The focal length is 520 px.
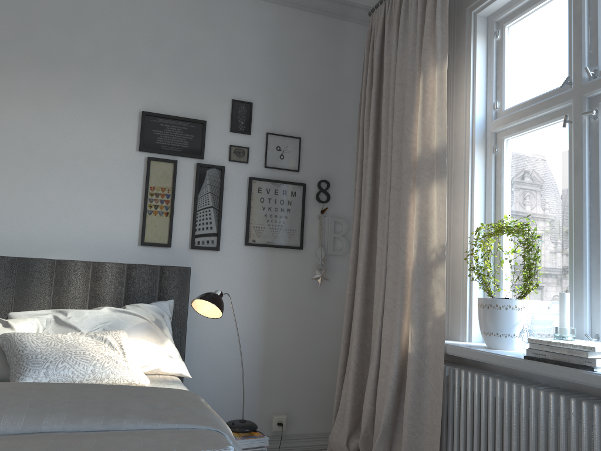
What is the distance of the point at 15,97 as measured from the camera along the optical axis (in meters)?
2.75

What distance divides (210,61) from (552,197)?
6.74 feet

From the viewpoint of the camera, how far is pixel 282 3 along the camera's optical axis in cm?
331

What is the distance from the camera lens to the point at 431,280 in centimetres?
237

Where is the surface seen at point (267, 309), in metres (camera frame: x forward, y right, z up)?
(3.13, -0.20, -0.45)

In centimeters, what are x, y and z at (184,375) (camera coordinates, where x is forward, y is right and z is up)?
(246, -55, -66)

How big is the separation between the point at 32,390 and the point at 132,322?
90 centimetres

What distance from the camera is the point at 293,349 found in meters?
3.17

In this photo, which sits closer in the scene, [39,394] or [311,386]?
[39,394]

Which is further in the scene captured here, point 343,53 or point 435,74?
point 343,53

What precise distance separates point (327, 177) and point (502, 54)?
1254mm

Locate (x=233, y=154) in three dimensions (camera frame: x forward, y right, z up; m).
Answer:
(3.13, -0.40, 0.48)

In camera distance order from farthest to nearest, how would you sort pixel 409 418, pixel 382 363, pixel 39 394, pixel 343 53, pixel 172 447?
pixel 343 53 > pixel 382 363 > pixel 409 418 > pixel 39 394 > pixel 172 447

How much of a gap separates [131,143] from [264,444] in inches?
69.5

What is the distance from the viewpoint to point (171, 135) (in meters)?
3.00

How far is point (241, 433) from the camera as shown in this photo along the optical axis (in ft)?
8.58

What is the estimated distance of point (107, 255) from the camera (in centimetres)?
284

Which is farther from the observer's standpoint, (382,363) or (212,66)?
(212,66)

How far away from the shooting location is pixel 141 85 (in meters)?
2.98

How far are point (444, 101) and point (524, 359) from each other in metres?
1.19

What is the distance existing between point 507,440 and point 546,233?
857mm

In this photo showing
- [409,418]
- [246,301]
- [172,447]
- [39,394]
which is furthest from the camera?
[246,301]

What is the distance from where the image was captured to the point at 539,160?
2265mm
